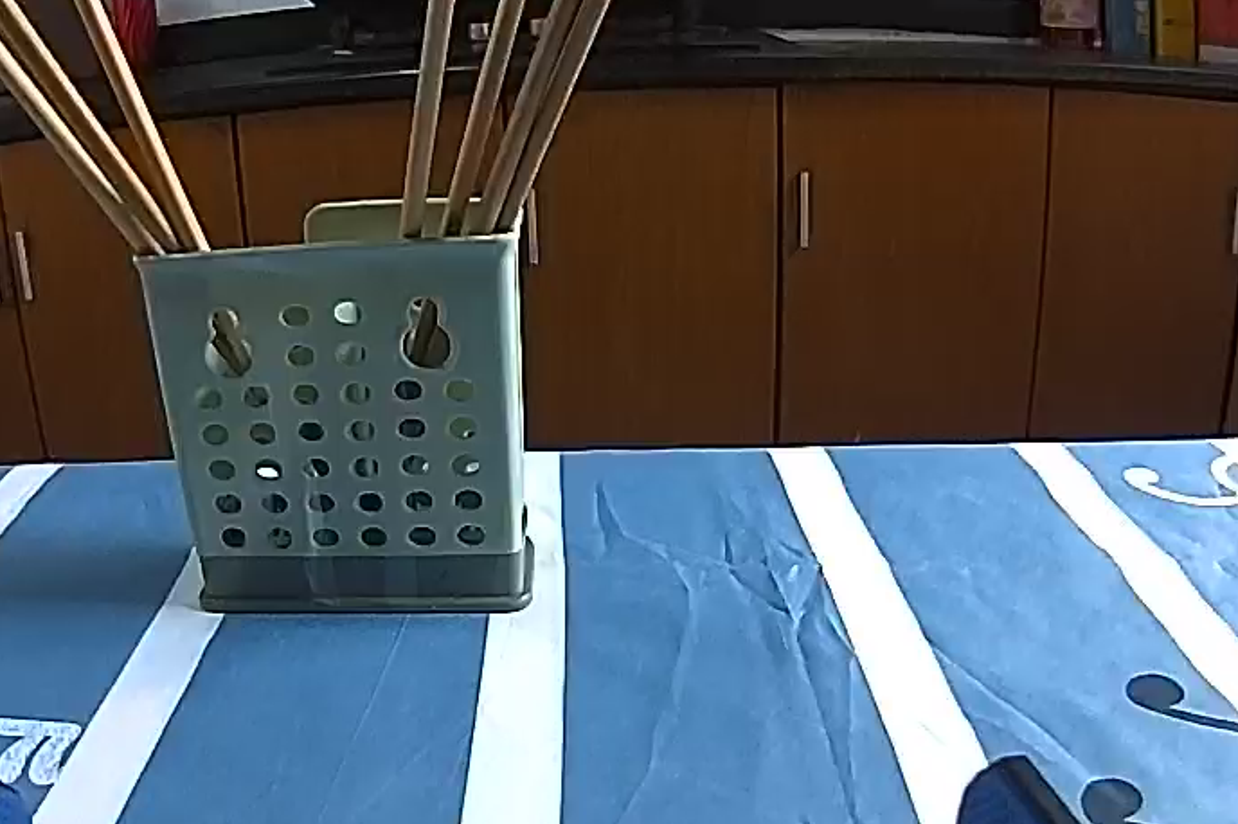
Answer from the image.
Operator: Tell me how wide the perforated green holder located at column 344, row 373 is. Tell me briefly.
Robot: Just about 13.0 cm.
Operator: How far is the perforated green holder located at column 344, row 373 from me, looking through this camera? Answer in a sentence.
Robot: The depth is 38.6 cm.
